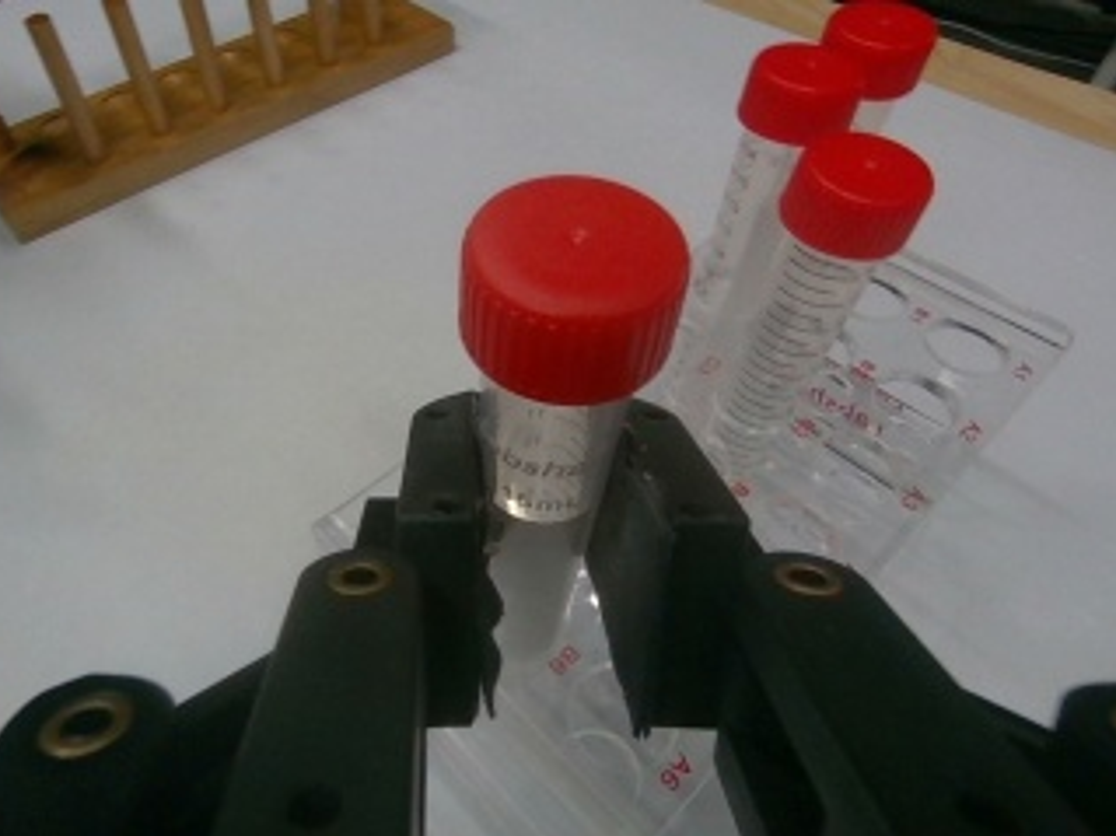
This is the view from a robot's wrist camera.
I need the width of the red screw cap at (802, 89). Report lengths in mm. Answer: 19 millimeters
